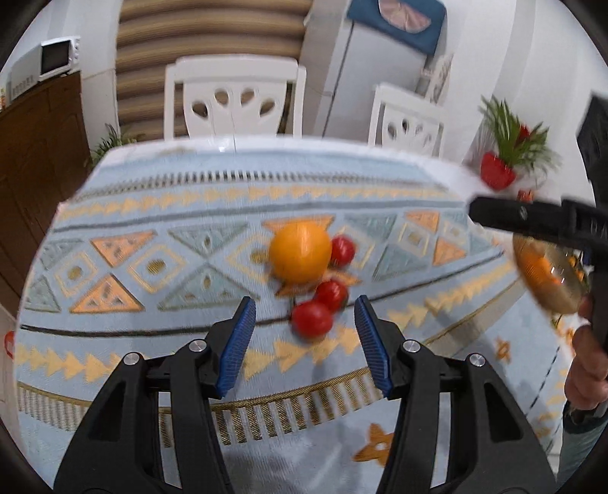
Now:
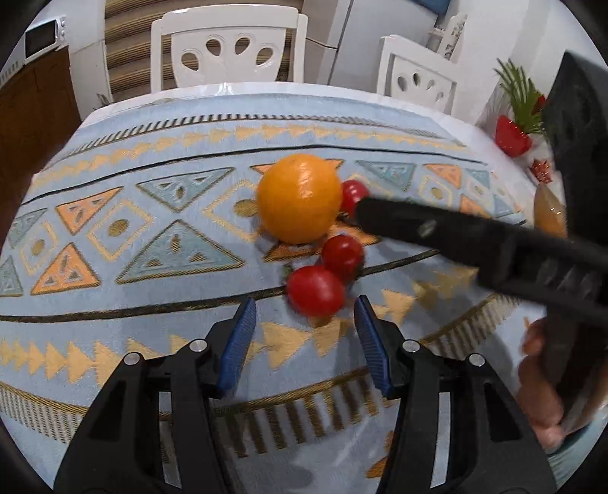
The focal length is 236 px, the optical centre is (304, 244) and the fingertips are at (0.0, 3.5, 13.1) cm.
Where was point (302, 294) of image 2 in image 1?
[302, 320]
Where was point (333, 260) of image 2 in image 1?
[325, 296]
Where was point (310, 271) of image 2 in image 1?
[308, 303]
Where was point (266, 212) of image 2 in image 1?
[275, 261]
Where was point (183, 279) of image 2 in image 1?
[214, 309]
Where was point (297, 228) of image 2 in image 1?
[298, 272]
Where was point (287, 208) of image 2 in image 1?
[291, 257]
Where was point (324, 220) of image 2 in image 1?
[319, 266]
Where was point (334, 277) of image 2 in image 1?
[326, 308]
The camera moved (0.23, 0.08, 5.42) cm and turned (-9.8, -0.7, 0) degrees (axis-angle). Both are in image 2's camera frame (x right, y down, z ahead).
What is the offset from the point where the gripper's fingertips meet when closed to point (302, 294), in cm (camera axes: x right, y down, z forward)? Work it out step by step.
Match in image 1: (302, 320)
Lens distortion: too large to triangulate
Depth ≈ 11.7 cm
Right of the camera = (x − centre x) × depth ÷ focal length = (302 − 304) × 11.7 ÷ 236 = -0.1 cm
Down from the camera = (y − centre y) × depth ÷ focal length = (294 − 244) × 11.7 ÷ 236 = 2.5 cm
From the fingertips = (right, down, depth) − fingertips = (-0.1, 2.5, 11.7) − (0.0, 3.5, 13.1) = (-0.1, -1.0, -1.4) cm
Between the fingers? maybe
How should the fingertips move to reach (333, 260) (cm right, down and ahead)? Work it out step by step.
Match in image 1: (325, 296)
Lens distortion: small
Without the rotation = (325, 296) rotated by (9.8, 0.7, 0) degrees = (327, 255)
Parallax in x = 327 − 333 = -6 px, too small to triangulate
Depth ≈ 13.2 cm
Right of the camera = (x − centre x) × depth ÷ focal length = (333 − 304) × 13.2 ÷ 236 = 1.6 cm
Down from the camera = (y − centre y) × depth ÷ focal length = (260 − 244) × 13.2 ÷ 236 = 0.9 cm
From the fingertips = (right, down, depth) − fingertips = (1.6, 0.9, 13.2) − (0.0, 3.5, 13.1) = (1.6, -2.6, 0.1) cm
Between the fingers? no
